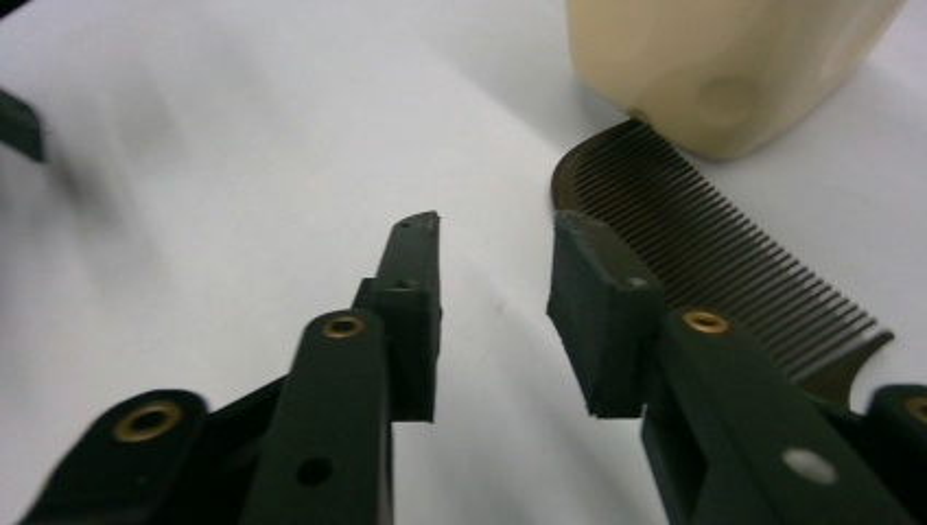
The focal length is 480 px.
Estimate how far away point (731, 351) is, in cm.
6.7
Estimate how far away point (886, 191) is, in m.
0.149
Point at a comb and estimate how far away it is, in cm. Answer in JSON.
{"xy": [626, 180], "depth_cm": 16.8}
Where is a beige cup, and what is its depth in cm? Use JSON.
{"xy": [716, 68], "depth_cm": 12.8}
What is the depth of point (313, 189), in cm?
20.1
